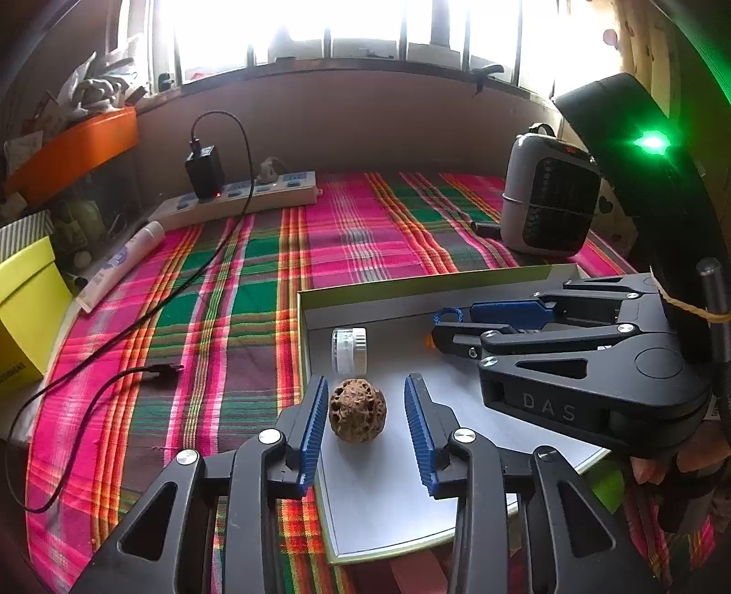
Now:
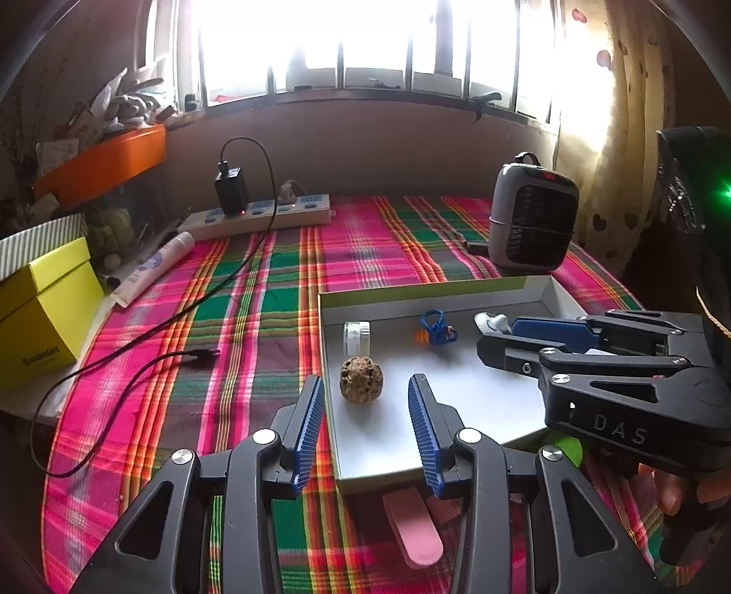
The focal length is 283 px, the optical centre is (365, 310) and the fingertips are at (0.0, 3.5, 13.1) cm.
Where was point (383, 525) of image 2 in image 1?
[391, 589]
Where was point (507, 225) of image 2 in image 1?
[525, 203]
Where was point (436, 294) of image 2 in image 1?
[445, 288]
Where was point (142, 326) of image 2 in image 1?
[104, 334]
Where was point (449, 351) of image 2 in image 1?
[467, 361]
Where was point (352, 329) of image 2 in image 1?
[343, 339]
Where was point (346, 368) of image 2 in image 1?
[337, 398]
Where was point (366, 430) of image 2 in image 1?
[364, 477]
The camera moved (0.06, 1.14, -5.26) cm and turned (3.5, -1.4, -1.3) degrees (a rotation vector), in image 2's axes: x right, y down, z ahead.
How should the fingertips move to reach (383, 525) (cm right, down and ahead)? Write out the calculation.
In image 1: (391, 589)
Lens distortion: too large to triangulate
Depth by eye ≈ 12.5 cm
Right of the camera ≈ 1.0 cm
Down from the camera ≈ 12.1 cm
Offset = (right, down, depth) - fingertips = (1.0, 12.1, 12.5) - (0.0, 3.5, 13.1) = (1.0, 8.6, -0.6) cm
Between the fingers? no
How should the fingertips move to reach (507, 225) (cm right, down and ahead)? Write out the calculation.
In image 1: (525, 203)
Lens distortion: too large to triangulate
Depth by eye ≈ 28.2 cm
Right of the camera ≈ 16.2 cm
Down from the camera ≈ -9.8 cm
Offset = (right, down, depth) - fingertips = (16.2, -9.8, 28.2) - (0.0, 3.5, 13.1) = (16.2, -13.3, 15.1) cm
Between the fingers? no
